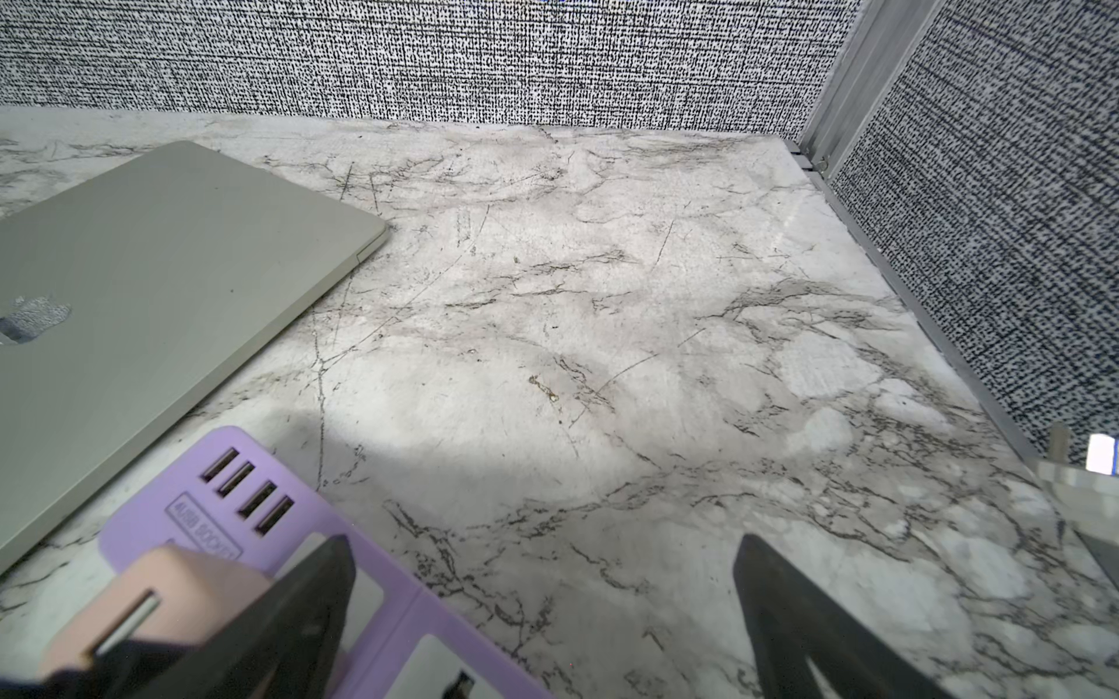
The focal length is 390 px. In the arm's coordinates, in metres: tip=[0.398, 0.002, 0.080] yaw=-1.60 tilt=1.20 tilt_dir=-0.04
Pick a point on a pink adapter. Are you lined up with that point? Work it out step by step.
Pink adapter: at (164, 600)
Where the gripper would land if lowered straight down: (541, 615)
Gap right in the image ≈ -0.080 m
Gap up in the image ≈ -0.010 m, after correcting for the viewing angle (in raw pixels, the point is above the landing spot)
Image right, in the arm's axes = (cos(yaw), sin(yaw)) = (cos(-1.60), sin(-1.60)) = (-0.029, -1.000)
Image up, in the arm's axes = (-sin(yaw), cos(yaw)) = (1.000, -0.029)
Move = gap right × image right + gap up × image up = -0.080 × (-0.029, -1.000) + (-0.010) × (1.000, -0.029) = (-0.008, 0.080) m
New position = tip + move = (0.398, 0.002) + (-0.008, 0.080) = (0.390, 0.082) m
Distance to move = √((-0.008)² + 0.080²) = 0.080 m
Lined up (within 0.02 m)? 0.080 ≥ 0.02, so no
